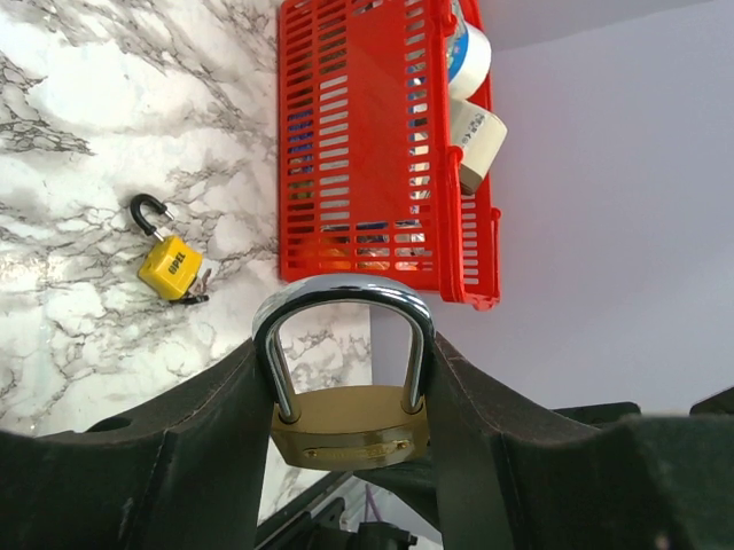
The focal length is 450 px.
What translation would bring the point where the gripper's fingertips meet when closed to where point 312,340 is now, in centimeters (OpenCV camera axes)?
(-7.7, 6.8, 49.9)

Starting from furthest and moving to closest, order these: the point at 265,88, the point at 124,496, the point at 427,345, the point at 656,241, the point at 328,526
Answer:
the point at 656,241, the point at 328,526, the point at 265,88, the point at 427,345, the point at 124,496

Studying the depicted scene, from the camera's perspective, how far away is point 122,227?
0.369 metres

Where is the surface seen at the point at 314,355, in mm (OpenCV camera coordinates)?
(-80, 109, 653)

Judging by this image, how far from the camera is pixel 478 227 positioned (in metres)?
0.745

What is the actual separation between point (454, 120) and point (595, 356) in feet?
1.453

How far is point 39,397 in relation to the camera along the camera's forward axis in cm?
30.4

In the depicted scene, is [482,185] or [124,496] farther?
[482,185]

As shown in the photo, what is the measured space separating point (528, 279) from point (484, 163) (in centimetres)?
22.6

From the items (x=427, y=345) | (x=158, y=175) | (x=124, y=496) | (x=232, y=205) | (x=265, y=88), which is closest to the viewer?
(x=124, y=496)

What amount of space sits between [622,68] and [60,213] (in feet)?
2.677

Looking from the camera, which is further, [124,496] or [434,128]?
[434,128]

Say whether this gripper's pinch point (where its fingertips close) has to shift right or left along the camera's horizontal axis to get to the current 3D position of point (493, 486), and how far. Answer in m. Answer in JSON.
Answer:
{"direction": "right", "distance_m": 0.022}

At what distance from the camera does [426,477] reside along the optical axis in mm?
199

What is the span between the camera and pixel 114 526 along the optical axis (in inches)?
2.21

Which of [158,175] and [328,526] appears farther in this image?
[328,526]

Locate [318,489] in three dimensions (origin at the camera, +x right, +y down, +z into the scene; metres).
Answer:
(-0.075, 0.301, 0.643)

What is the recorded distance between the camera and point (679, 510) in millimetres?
30

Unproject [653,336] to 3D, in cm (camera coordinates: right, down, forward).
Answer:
(44.5, 8.8, 70.0)

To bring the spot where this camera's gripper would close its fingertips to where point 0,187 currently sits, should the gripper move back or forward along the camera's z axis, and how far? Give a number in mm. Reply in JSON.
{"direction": "forward", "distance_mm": 140}

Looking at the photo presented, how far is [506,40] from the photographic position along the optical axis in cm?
78.2

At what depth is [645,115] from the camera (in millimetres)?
714

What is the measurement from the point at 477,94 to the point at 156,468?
804 millimetres

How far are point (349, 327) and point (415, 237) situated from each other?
0.318 metres

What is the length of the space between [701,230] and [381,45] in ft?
1.816

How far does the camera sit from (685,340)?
682 mm

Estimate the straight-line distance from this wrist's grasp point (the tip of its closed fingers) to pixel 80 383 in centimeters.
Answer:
28.4
